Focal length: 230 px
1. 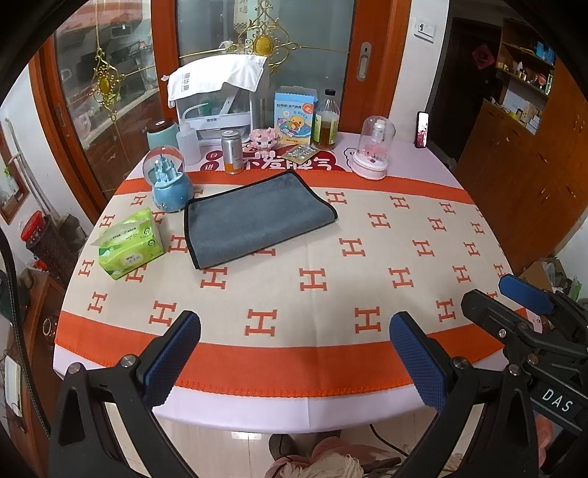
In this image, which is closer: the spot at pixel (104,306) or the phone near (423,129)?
the spot at pixel (104,306)
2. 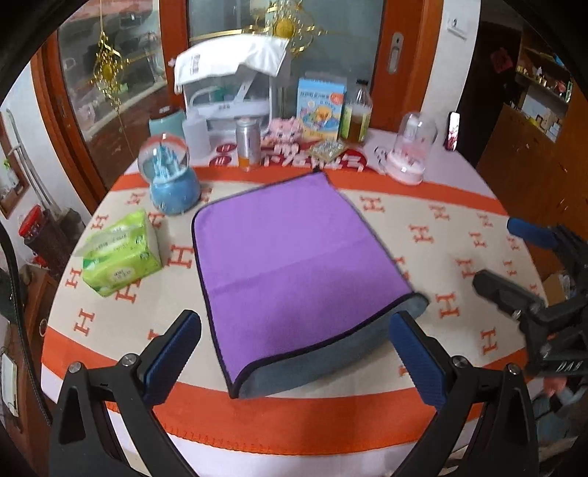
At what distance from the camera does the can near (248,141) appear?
425 millimetres
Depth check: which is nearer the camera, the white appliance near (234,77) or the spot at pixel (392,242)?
the spot at pixel (392,242)
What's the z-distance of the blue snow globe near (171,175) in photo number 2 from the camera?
341 millimetres
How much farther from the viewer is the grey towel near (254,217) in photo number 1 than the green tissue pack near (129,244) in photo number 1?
116 millimetres
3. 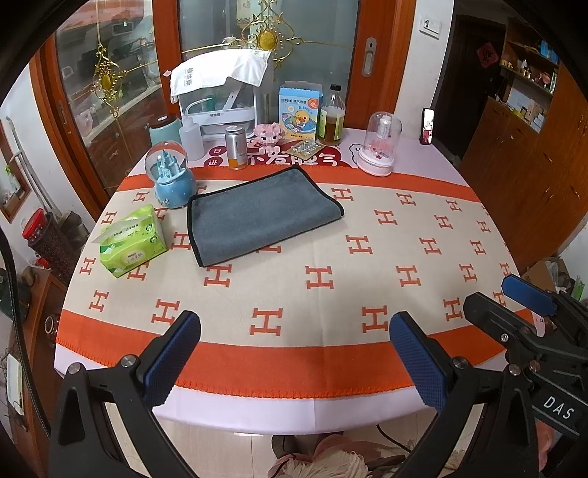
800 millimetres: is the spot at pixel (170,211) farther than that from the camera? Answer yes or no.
no
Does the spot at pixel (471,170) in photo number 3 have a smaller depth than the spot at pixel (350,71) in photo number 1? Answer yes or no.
no
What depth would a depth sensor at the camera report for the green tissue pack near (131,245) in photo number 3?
331 millimetres
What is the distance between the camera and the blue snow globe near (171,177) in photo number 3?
416 millimetres
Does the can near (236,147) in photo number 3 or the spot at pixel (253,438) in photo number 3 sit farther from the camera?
the spot at pixel (253,438) in photo number 3
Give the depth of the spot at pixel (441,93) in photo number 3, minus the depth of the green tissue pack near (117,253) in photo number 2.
1817 millimetres
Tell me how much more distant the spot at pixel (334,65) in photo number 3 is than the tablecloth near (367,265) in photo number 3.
198 millimetres
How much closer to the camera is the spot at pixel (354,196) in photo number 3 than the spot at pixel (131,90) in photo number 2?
566 millimetres
